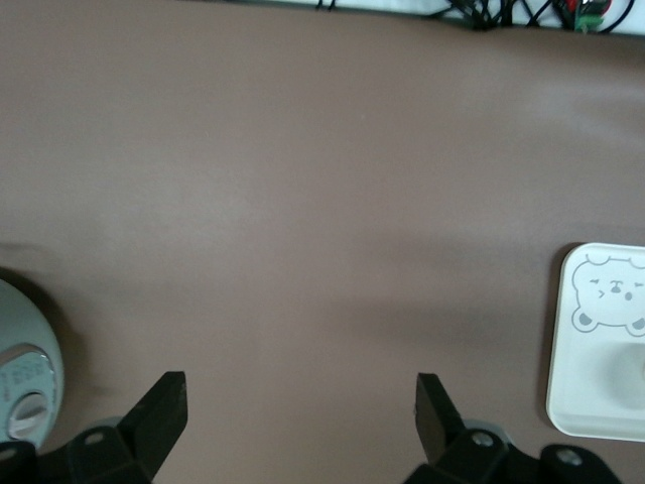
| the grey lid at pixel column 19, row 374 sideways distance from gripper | left 27.5 cm |
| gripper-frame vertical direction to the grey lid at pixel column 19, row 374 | down |
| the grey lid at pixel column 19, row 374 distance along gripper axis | 19.1 cm |
